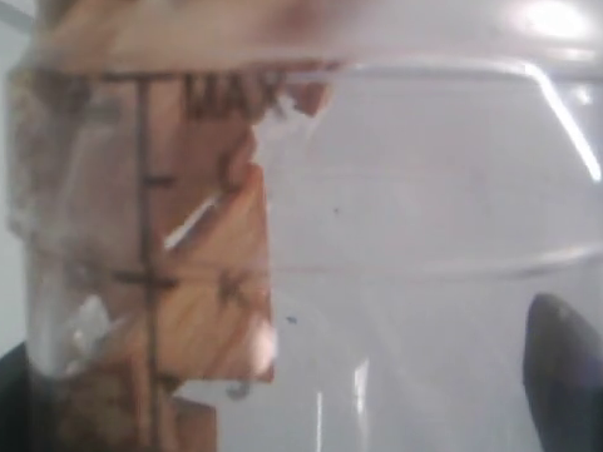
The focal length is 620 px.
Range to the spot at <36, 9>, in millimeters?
Around 324 millimeters
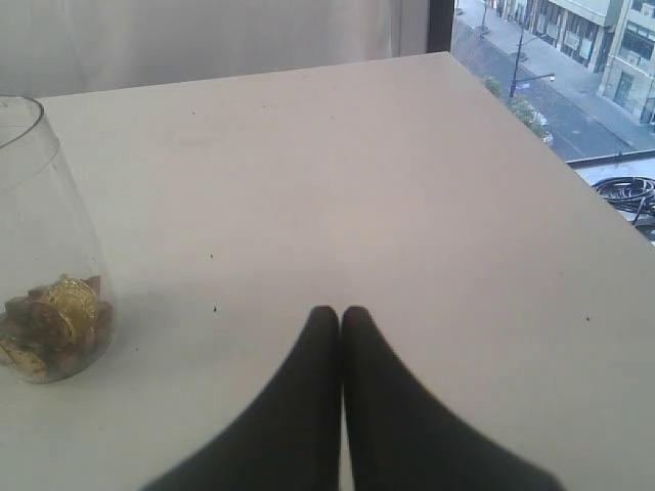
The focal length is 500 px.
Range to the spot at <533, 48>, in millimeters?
Around 2400 millimeters
